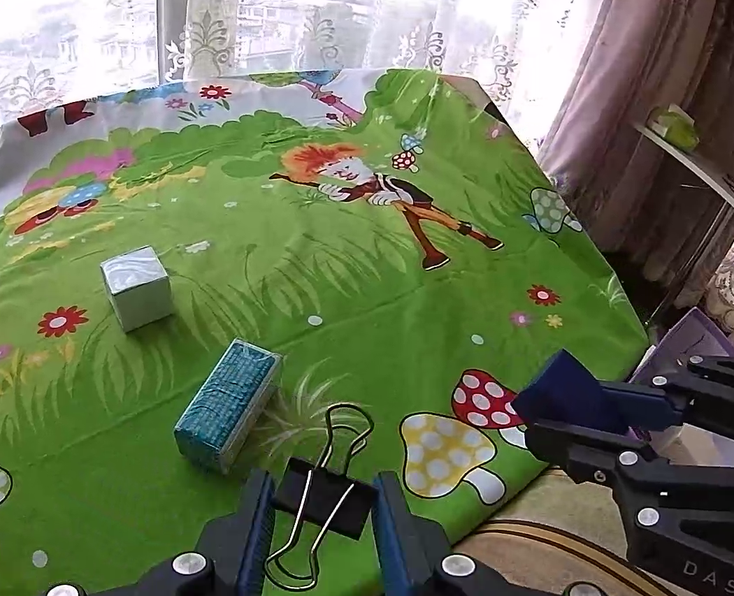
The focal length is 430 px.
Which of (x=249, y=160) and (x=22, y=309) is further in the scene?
(x=249, y=160)

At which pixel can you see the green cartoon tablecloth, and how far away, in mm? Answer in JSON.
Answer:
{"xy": [258, 250], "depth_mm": 344}

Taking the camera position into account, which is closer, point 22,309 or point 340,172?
point 22,309

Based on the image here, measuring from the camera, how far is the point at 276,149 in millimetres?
501

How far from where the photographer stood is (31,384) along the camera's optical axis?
8.42 inches

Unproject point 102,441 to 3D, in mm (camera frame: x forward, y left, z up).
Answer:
(200, 149, -77)

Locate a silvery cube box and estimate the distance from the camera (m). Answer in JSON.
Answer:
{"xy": [138, 286], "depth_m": 0.248}

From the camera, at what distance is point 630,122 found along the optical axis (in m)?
0.94

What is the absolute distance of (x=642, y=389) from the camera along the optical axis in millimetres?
152

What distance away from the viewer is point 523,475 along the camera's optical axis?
0.760 ft

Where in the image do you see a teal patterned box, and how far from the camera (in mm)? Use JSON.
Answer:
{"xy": [227, 414], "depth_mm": 200}

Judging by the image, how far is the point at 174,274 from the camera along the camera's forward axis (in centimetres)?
30.8

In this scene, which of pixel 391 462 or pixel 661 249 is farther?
pixel 661 249

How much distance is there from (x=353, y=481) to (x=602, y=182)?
128.6 cm

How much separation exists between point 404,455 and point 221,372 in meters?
0.11

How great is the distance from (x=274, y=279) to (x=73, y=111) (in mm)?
424

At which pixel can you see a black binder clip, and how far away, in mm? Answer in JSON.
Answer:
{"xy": [325, 502], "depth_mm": 101}

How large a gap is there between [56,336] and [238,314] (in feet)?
0.44

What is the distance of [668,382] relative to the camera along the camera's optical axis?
0.482ft

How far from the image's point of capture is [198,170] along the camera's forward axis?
440 mm

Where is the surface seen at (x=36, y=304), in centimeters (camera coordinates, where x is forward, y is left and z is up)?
(26.3, 25.3, 0.5)
